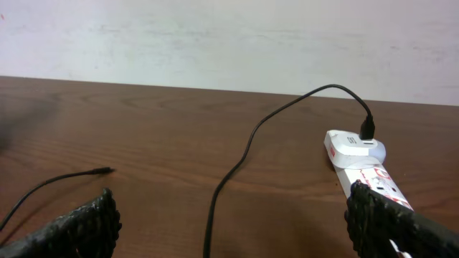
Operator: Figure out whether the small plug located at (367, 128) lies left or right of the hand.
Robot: right
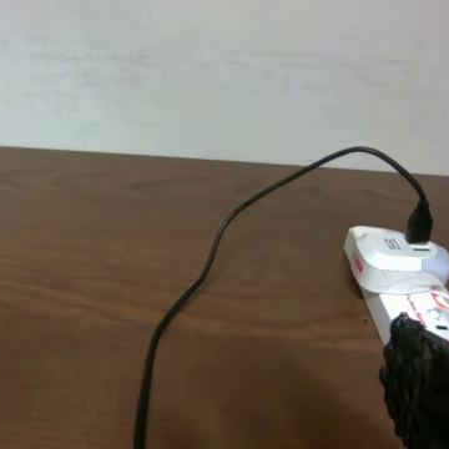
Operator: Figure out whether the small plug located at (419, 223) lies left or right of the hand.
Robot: right
